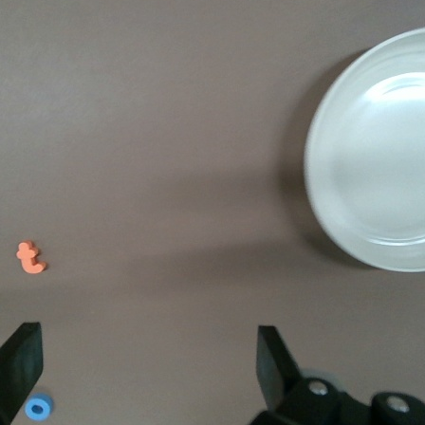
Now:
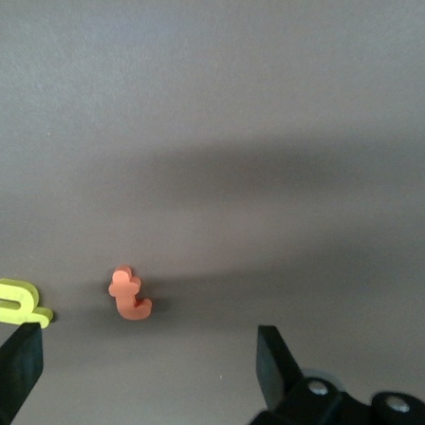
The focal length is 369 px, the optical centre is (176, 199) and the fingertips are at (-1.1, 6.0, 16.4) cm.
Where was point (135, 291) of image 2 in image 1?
[32, 255]
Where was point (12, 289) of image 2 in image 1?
out of view
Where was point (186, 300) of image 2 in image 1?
[66, 260]
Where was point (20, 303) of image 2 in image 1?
out of view
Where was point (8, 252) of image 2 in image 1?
out of view
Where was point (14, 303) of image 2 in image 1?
out of view
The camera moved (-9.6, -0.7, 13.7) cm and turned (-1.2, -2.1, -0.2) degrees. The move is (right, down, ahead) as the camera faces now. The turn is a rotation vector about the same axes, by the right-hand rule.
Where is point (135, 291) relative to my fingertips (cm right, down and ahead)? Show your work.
Match in image 1: (32, 255)
Lens distortion: small
Corrected for the turn = (32, 255) rotated by (1.2, 2.1, 0.2) degrees = (48, 246)
Disparity in x = 48 − 135 = -87 px
Pixels from centre = 48 − 176 = -128 px
Depth = (focal length × move right − pixels from centre × move ahead) ÷ disparity = (369 × (-9.6) − (-128) × 13.7) ÷ (-87) = (-3542.4 − (-1753.6)) ÷ (-87) = -1788.8 ÷ (-87) = 20.6 cm
Right of the camera = (x − centre x) × depth ÷ focal length = (135 − 176) × 20.6 ÷ 369 = -2.3 cm
Down from the camera = (y − centre y) × depth ÷ focal length = (291 − 199) × 20.6 ÷ 369 = 5.1 cm
Offset = (right, down, depth) − fingertips = (-2.3, 5.1, 20.6) − (-1.1, 6.0, 16.4) = (-1.2, -0.9, 4.2) cm
Would the fingertips close on that exact spot? no
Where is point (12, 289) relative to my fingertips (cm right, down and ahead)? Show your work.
Match in image 1: out of view, so can't triangulate
Estimated depth ≈ 20.2 cm
Right of the camera = (x − centre x) × depth ÷ focal length = (12 − 176) × 20.2 ÷ 369 = -9.0 cm
Down from the camera = (y − centre y) × depth ÷ focal length = (289 − 199) × 20.2 ÷ 369 = 4.9 cm
Offset = (right, down, depth) − fingertips = (-9.0, 4.9, 20.2) − (-1.1, 6.0, 16.4) = (-7.9, -1.1, 3.8) cm
Would the fingertips close on that exact spot? no
